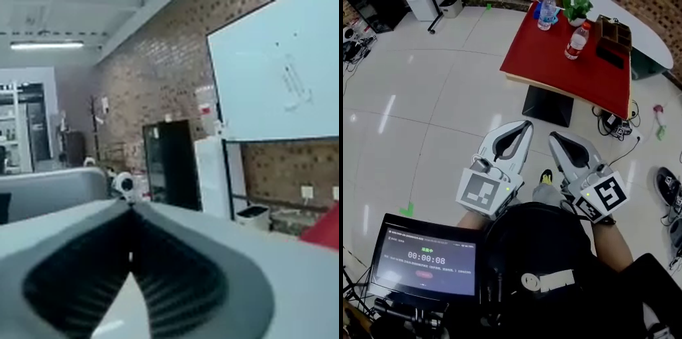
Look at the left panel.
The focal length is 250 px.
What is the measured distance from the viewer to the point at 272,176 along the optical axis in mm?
2123

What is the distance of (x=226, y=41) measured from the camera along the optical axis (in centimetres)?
171.0

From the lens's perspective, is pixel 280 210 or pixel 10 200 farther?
pixel 280 210

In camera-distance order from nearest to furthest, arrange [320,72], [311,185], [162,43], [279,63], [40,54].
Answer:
[320,72], [279,63], [311,185], [162,43], [40,54]

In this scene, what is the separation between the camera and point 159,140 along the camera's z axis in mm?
2680

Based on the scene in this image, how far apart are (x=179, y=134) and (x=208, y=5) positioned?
1.44 metres

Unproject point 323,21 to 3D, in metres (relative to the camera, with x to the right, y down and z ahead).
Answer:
(0.907, -0.745, 1.128)

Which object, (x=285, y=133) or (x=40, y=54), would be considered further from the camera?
(x=40, y=54)

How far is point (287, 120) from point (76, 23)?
377.9cm

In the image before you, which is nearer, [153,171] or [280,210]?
[280,210]

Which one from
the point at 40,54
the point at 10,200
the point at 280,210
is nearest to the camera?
the point at 10,200

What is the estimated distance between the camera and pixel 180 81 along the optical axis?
9.035 ft

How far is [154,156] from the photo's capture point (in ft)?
9.25

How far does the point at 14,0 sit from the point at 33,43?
990 mm

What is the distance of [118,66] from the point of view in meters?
4.04

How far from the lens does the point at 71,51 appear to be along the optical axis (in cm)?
441.8

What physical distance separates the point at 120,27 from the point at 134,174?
2.63 meters

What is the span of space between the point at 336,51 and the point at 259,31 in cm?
54.1

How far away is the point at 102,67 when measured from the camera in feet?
15.52

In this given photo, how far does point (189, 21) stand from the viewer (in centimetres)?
235.8

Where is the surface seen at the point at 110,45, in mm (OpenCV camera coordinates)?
(-1088, -2282, 4096)

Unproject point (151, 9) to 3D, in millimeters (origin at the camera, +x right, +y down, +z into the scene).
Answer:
(-198, -2122, 2821)

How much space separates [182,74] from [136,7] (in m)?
1.45
